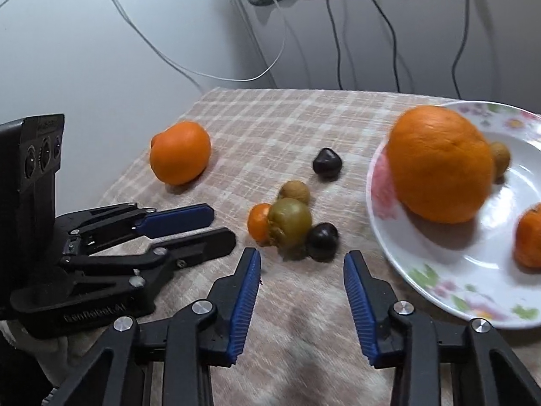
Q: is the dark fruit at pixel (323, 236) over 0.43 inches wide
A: yes
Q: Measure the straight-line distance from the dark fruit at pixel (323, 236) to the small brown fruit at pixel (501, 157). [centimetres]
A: ~14.0 centimetres
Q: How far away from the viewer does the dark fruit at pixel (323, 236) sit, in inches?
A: Close to 6.6 inches.
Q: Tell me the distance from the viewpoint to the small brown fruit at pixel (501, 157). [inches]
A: Looks like 5.9 inches.
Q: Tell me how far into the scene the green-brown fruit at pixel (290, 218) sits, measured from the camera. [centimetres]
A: Looks like 17.2 centimetres.
